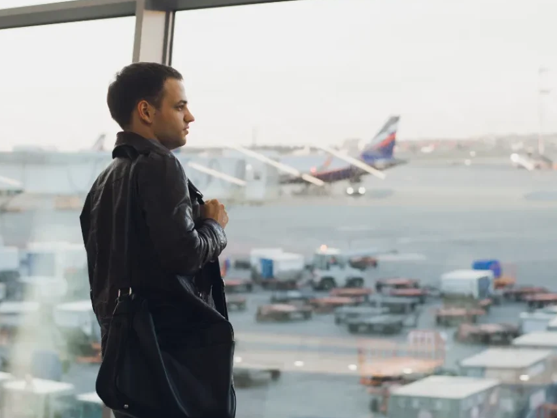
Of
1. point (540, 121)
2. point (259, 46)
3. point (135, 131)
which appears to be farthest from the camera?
point (259, 46)

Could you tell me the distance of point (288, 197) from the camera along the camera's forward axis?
312 centimetres

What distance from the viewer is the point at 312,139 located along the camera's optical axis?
3091 millimetres

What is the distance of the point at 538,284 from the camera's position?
269 cm

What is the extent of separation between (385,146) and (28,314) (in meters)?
1.67

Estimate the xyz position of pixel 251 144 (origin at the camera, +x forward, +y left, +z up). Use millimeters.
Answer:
(3208, 102, 244)

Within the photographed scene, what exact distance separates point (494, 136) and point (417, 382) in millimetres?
855

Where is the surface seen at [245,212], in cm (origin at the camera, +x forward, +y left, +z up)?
(319, 12, -1)

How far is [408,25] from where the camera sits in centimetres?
295

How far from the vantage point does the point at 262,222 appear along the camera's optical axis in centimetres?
316

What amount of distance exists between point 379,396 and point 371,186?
0.72 metres

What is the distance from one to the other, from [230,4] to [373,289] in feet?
3.92

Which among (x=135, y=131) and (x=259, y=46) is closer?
(x=135, y=131)

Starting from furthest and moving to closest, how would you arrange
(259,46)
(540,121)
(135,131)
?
(259,46), (540,121), (135,131)

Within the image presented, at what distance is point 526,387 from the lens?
8.78ft

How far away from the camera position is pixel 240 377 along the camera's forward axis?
3.15 meters

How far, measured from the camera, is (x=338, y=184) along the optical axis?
3019 millimetres

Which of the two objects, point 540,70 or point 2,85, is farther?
point 2,85

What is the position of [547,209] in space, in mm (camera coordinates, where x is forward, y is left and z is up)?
(2697, -857, 0)

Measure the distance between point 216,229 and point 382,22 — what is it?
154cm

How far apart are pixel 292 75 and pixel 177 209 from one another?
64.4 inches

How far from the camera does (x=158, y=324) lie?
1.63 metres

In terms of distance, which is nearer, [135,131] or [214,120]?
[135,131]
